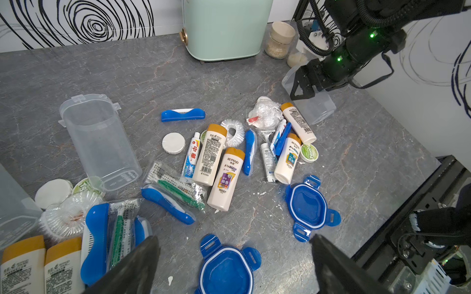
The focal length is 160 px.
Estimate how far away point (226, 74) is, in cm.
48.1
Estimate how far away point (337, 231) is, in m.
0.33
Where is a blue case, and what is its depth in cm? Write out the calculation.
Location: (229, 265)
Edge pixels: (203, 264), (255, 270)
Span in the image = sqrt((255 - 203)^2 + (270 - 264)^2) = 52 px
Actual span: about 8.5 cm
Distance from the camera = focal length * actual span / span in the image = 160 * 8.5 / 52 = 26.2 cm
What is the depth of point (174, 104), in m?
0.40
